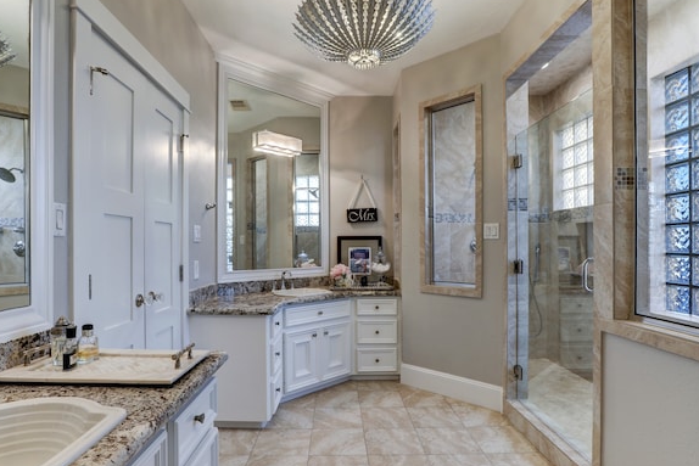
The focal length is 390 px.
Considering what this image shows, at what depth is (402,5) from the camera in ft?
5.67

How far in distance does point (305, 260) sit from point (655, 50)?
9.01ft

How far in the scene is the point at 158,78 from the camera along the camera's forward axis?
200 centimetres

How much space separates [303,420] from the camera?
2572mm

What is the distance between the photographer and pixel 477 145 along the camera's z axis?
9.55ft

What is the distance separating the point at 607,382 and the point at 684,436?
38cm

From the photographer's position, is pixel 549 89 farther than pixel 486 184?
Yes

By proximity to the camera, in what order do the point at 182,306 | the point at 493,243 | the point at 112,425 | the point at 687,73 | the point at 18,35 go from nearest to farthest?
the point at 112,425 < the point at 18,35 < the point at 687,73 < the point at 182,306 < the point at 493,243

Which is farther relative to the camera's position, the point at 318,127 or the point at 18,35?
the point at 318,127

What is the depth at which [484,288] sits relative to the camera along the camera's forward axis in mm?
2826

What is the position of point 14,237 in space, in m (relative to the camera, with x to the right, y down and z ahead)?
(-0.97, 0.01, 1.09)

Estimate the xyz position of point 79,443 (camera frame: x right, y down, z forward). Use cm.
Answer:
(-47, 37, 66)

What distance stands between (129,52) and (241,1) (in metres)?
0.94

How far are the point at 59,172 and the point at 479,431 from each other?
2588 mm

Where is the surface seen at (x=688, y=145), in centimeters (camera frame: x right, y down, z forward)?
(124, -32, 149)

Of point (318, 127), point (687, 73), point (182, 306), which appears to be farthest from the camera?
point (318, 127)

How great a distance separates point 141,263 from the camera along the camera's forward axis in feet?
6.11

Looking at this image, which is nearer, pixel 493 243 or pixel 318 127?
pixel 493 243

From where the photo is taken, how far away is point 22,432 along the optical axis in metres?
0.80

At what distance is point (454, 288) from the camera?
2975 millimetres

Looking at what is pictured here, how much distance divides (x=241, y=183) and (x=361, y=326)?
1.57 m

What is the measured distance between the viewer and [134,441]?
0.70 metres

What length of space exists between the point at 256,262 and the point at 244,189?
2.00ft
